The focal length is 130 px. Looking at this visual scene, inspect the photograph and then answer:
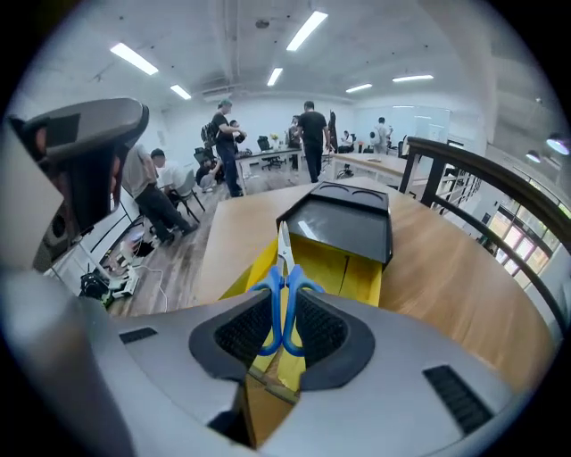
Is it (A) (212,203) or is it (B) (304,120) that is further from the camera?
(A) (212,203)

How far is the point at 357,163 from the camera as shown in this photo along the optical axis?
114.7 cm

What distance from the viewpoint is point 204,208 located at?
235.8cm

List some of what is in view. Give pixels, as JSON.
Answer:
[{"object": "handles", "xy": [289, 301]}]

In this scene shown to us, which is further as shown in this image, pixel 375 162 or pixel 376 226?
pixel 375 162

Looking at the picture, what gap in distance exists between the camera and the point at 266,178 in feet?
11.54

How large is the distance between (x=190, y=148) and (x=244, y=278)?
6.20 metres

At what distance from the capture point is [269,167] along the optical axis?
181.06 inches

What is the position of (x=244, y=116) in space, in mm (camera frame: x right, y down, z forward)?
(-1555, -4038, 4027)

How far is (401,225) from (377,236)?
0.711 feet

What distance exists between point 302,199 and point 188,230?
2010mm

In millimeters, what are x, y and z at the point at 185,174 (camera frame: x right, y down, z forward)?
(-1436, -735, 1580)

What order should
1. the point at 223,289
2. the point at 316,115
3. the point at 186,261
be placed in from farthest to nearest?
the point at 316,115 → the point at 186,261 → the point at 223,289

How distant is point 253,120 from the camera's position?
418.4 centimetres

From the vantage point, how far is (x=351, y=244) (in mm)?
205

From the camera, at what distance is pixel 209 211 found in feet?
7.33

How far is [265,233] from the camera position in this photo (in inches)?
13.67

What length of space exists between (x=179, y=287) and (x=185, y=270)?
8.18 inches
